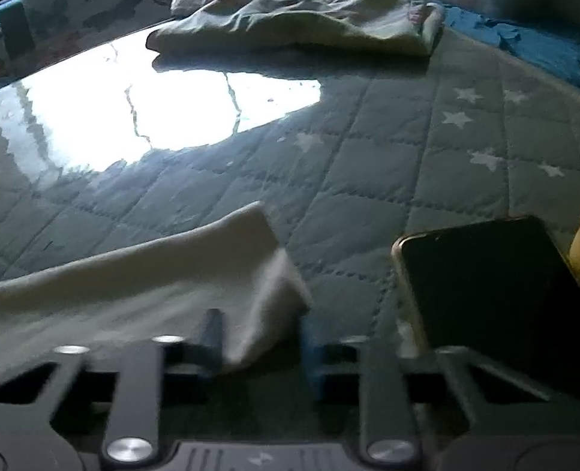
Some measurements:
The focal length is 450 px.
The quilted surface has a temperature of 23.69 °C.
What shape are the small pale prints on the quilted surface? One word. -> Star
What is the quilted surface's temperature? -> 23.69 °C
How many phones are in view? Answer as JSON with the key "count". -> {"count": 1}
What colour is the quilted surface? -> Dark grey
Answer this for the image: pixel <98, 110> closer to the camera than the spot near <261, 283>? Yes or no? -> No.
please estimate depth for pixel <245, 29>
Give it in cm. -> About 39.5 centimetres.
